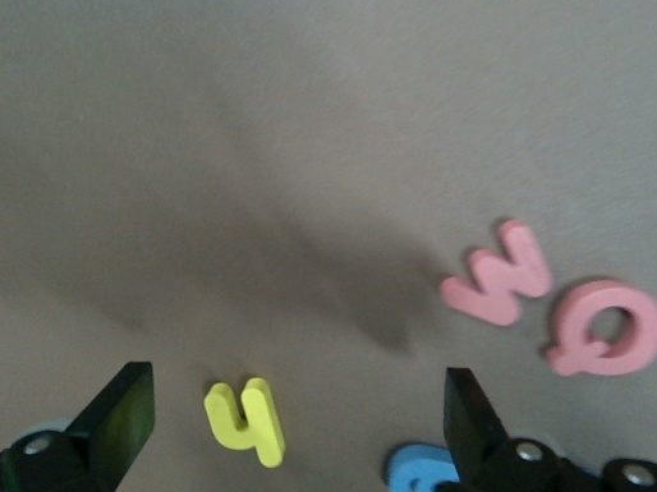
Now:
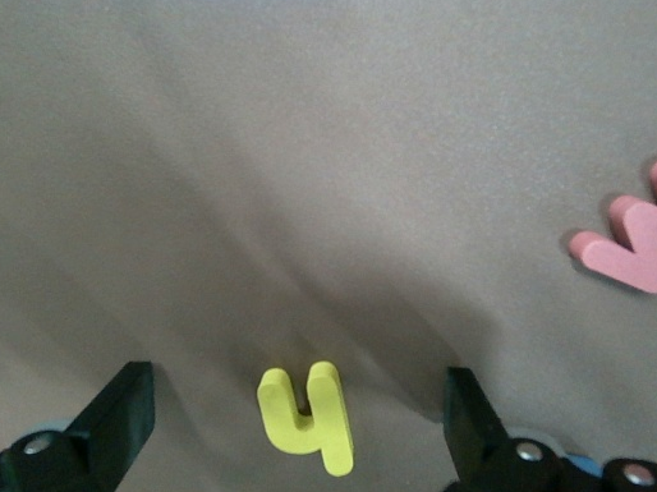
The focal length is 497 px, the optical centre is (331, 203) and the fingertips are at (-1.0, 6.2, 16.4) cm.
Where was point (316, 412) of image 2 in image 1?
[250, 417]
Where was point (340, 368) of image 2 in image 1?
[271, 383]
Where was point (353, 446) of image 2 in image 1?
[282, 445]
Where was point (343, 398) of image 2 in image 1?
[273, 407]
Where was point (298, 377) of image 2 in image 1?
[237, 388]
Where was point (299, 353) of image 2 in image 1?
[239, 370]
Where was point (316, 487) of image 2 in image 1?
[253, 476]
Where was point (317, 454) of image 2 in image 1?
[252, 450]
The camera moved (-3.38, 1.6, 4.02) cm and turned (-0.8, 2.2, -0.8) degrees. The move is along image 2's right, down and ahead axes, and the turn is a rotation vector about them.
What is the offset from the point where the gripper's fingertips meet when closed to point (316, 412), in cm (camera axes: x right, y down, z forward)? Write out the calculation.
Same point in image 1: (250, 417)
Lens distortion: small
Without the rotation = (250, 417) rotated by (0.8, -2.2, 0.8) degrees = (228, 409)
Parallax in x = 228 − 316 = -88 px
Pixels from centre = 228 − 331 = -103 px
Depth = (focal length × move right − pixels from centre × move ahead) / parallax = (497 × (-3.38) − (-103) × 4.02) / (-88) = (-1679.86 − (-414.06)) / (-88) = -1265.8 / (-88) = 14.4 cm
Right of the camera = (x − centre x) × depth / focal length = (316 − 331) × 14.4 / 497 = -0.4 cm
Down from the camera = (y − centre y) × depth / focal length = (412 − 203) × 14.4 / 497 = 6.1 cm
From the fingertips = (right, down, depth) − fingertips = (-0.4, 6.1, 14.4) − (-1.0, 6.2, 16.4) = (0.6, -0.1, -2.0) cm
Between the fingers? yes
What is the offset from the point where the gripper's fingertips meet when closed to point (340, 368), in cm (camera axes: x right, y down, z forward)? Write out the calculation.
Same point in image 1: (271, 383)
Lens distortion: small
Without the rotation = (271, 383) rotated by (0.8, -2.2, 0.8) degrees = (249, 375)
Parallax in x = 249 − 340 = -91 px
Pixels from centre = 249 − 331 = -82 px
Depth = (focal length × move right − pixels from centre × move ahead) / parallax = (497 × (-3.38) − (-82) × 4.02) / (-91) = (-1679.86 − (-329.64)) / (-91) = -1350.22 / (-91) = 14.8 cm
Right of the camera = (x − centre x) × depth / focal length = (340 − 331) × 14.8 / 497 = 0.3 cm
Down from the camera = (y − centre y) × depth / focal length = (368 − 203) × 14.8 / 497 = 4.9 cm
From the fingertips = (right, down, depth) − fingertips = (0.3, 4.9, 14.8) − (-1.0, 6.2, 16.4) = (1.3, -1.3, -1.6) cm
Between the fingers? maybe
